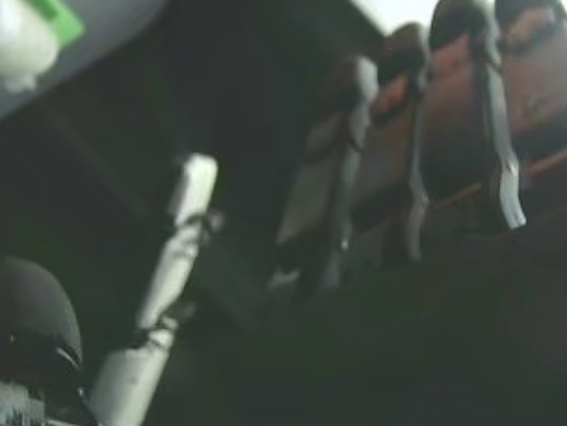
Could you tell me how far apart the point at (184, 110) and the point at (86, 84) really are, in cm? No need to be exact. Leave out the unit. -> 14
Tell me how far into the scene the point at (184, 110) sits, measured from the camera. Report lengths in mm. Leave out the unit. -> 943
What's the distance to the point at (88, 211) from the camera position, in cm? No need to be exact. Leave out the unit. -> 87
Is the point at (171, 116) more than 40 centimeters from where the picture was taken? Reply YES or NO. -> YES.
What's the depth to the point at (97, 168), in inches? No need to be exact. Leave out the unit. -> 35
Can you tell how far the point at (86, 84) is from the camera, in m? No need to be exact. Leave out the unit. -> 0.89
